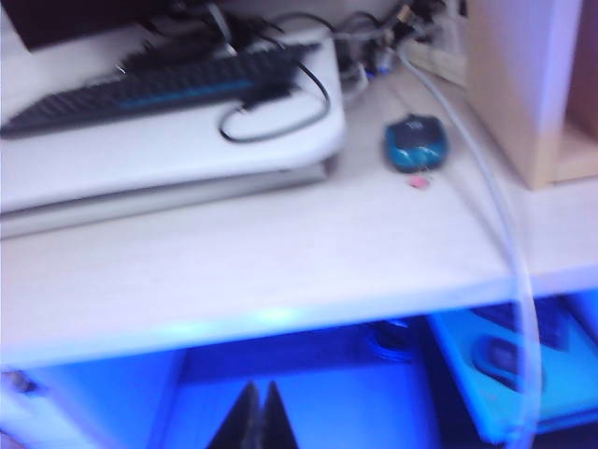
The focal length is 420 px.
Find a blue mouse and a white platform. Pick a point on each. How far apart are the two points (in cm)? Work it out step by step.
Blue mouse: pixel (416, 139), depth ~ 39.8 cm
White platform: pixel (349, 248), depth ~ 34.0 cm
Difference across the image ~ 11.9 cm
Depth difference = 39.8 - 34.0 = 5.8 cm
Straight-line distance = sqrt(difference across the image**2 + depth difference**2) = sqrt(11.9**2 + 5.8**2) = 13.2 cm
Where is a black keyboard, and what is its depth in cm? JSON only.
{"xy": [248, 77], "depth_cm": 50.1}
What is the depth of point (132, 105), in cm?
52.9
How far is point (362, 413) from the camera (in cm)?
98.6
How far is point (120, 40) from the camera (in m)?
0.76
